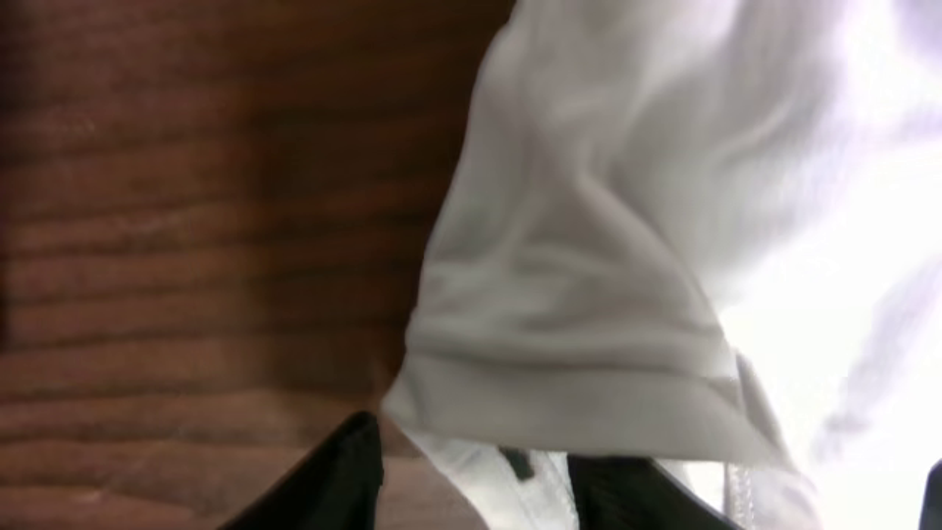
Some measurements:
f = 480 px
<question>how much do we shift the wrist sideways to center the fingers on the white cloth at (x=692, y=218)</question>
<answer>3.9 cm to the right</answer>
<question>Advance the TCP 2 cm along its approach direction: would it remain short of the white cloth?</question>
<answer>no</answer>
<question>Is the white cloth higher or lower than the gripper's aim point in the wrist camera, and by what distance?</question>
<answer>4.3 cm up</answer>
